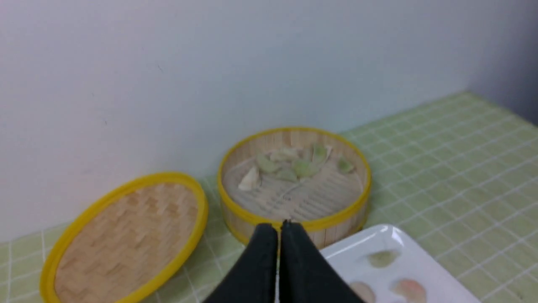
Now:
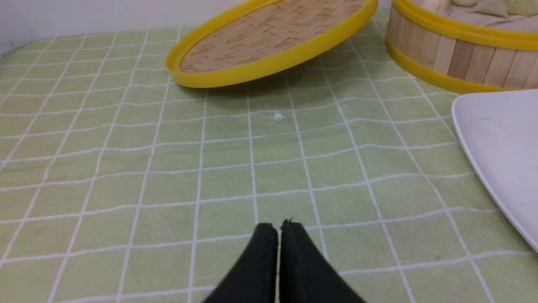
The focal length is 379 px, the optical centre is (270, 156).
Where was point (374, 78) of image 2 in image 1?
[218, 257]
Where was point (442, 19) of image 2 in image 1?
[252, 217]
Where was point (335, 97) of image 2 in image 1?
[193, 287]
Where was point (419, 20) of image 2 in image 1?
[238, 216]
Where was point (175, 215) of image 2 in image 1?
out of view
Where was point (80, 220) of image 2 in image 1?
out of view
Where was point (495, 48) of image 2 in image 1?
hidden
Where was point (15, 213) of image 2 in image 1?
out of view
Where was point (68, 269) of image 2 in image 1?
out of view
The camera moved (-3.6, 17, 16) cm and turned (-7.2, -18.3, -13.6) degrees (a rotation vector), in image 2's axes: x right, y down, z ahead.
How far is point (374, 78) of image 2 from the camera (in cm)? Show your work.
In image 1: (218, 257)
Lens distortion: small
With the camera's turn undone = (218, 257) rotated by (7.2, 18.3, 13.6) degrees = (323, 207)
Disparity in y = 207 - 78 = 129 px
Pixels from centre = 207 - 156 = 51 px
Depth = (focal length × move down - pixels from centre × move ahead) / disparity = (379 × 17 - 51 × 16) / 129 = (6443 - 816) / 129 = 5627 / 129 = 43.6 cm
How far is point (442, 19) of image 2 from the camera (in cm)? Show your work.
In image 1: (252, 217)
Lens distortion: small
With the camera's turn undone = (252, 217) rotated by (7.2, 18.3, 13.6) degrees = (365, 179)
Disparity in y = 179 - 19 = 160 px
Pixels from centre = 179 - 156 = 23 px
Depth = (focal length × move down - pixels from centre × move ahead) / disparity = (379 × 17 - 23 × 16) / 160 = (6443 - 368) / 160 = 6075 / 160 = 38.0 cm
